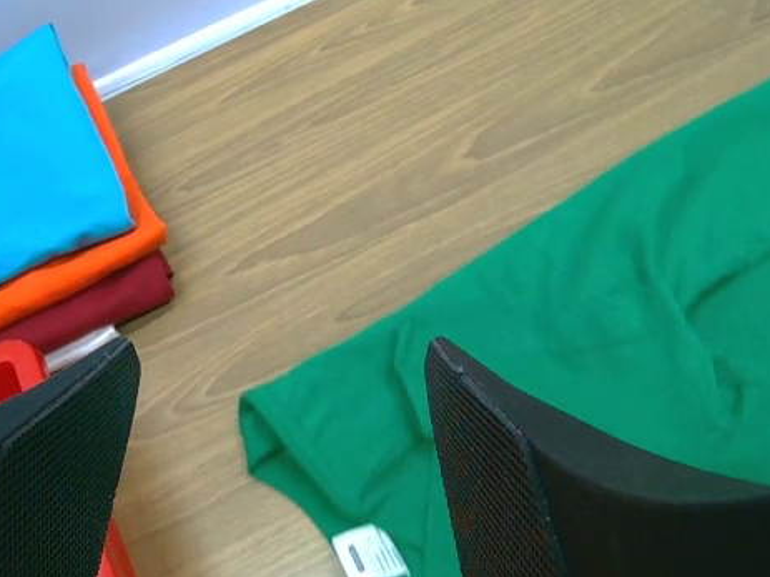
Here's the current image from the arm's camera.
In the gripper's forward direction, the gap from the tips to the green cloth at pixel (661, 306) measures 14.6 cm.
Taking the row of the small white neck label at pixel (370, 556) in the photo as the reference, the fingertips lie above it.
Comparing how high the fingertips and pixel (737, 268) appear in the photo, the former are lower.
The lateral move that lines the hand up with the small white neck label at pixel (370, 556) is 4.1 cm to the right.
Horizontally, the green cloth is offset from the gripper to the right.
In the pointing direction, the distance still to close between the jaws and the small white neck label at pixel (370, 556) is 2.4 cm.
